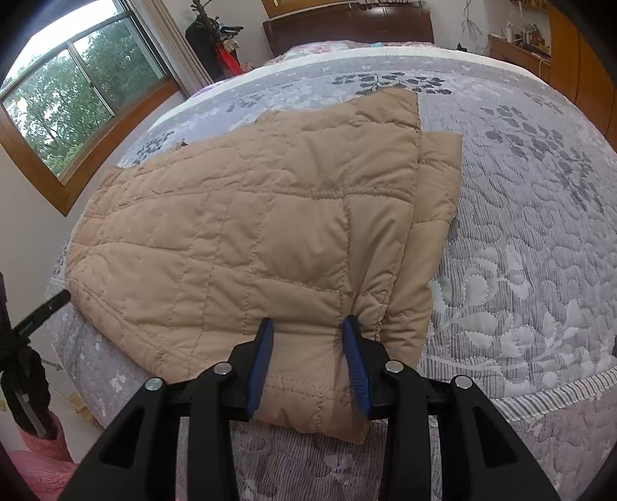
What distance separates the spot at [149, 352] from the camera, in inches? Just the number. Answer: 5.0
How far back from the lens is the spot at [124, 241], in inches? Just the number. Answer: 6.8
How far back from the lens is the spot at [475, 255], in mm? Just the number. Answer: 131
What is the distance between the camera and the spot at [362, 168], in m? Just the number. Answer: 0.130
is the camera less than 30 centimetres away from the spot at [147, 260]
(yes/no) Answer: Yes.
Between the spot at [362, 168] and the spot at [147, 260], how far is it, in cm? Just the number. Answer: 17.2
